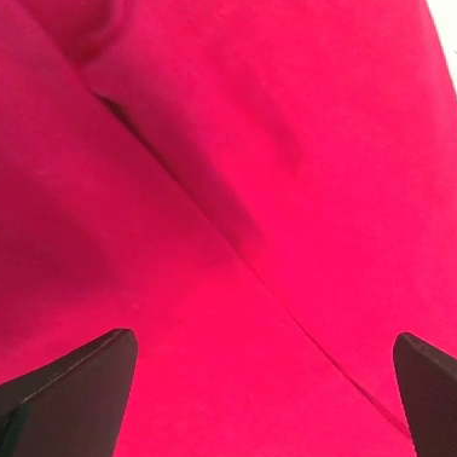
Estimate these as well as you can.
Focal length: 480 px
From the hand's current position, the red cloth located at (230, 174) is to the left.
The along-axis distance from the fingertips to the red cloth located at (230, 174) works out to 61 mm.
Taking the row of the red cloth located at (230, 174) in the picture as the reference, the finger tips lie below it.
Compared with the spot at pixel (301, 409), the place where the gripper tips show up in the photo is higher.
